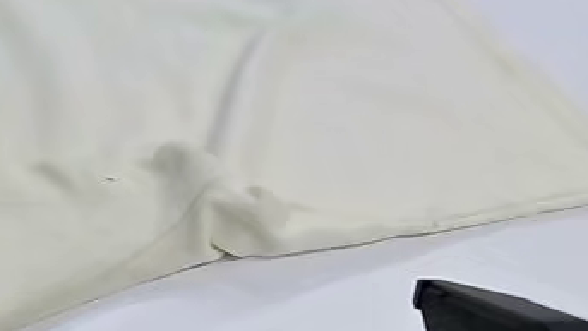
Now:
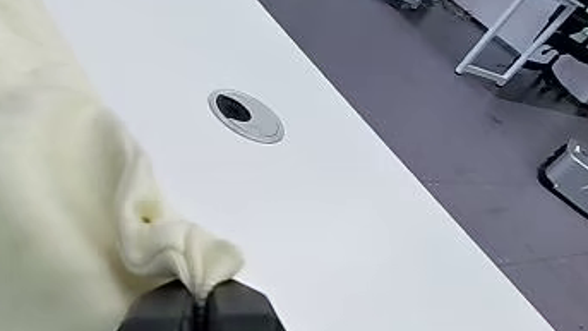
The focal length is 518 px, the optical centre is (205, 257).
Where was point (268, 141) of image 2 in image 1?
out of view
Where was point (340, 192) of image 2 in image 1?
[550, 2]
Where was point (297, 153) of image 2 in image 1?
out of view
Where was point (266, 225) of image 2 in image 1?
[492, 33]
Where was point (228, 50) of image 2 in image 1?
out of view
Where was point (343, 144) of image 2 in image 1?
out of view
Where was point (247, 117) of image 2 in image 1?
out of view
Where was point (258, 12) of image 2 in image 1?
out of view
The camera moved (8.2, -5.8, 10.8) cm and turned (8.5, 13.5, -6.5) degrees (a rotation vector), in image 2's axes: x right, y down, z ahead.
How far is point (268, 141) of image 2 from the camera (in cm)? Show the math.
In image 1: out of view, so can't triangulate
Depth by eye ≈ 36.0 cm
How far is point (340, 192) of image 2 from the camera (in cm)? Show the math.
In image 1: (550, 2)
Lens distortion: small
Corrected for the turn = (550, 2) rotated by (-8.5, -13.5, 6.5) degrees = (401, 142)
Disparity in x = 401 - 340 = 61 px
Pixels from centre = 401 - 205 = 196 px
Depth = (focal length · move right - pixels from centre · move ahead) / disparity = (518 · 8.2 - 196 · 10.8) / 61 = (4247.6 - 2116.8) / 61 = 2130.8 / 61 = 34.9 cm
